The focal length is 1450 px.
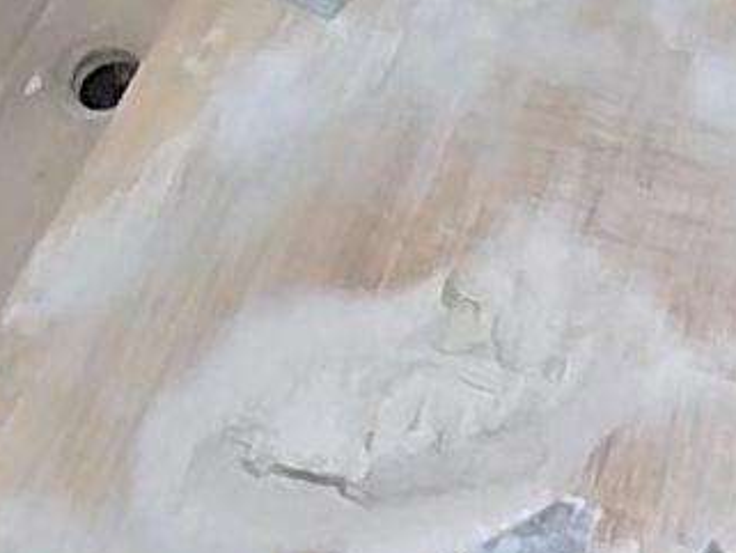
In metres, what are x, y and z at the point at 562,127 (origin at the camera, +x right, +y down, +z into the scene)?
(0.095, -0.072, 0.697)

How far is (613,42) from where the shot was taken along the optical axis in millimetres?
713

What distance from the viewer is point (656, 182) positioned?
26.68 inches

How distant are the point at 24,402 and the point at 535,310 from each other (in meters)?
0.232

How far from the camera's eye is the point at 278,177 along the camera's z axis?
0.707m

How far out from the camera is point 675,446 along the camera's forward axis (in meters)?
0.617

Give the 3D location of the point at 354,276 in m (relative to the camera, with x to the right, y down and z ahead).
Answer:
(-0.006, 0.000, 0.678)

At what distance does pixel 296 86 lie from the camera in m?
0.731

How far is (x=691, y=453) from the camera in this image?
61.5cm

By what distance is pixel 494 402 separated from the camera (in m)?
0.603

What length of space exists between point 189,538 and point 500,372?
0.148 m

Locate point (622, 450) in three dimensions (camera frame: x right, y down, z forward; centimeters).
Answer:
(10.9, 7.5, 61.9)

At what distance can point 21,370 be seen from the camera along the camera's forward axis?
67.9cm

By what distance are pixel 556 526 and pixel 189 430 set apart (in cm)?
28.7

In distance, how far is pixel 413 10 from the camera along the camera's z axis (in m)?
0.739
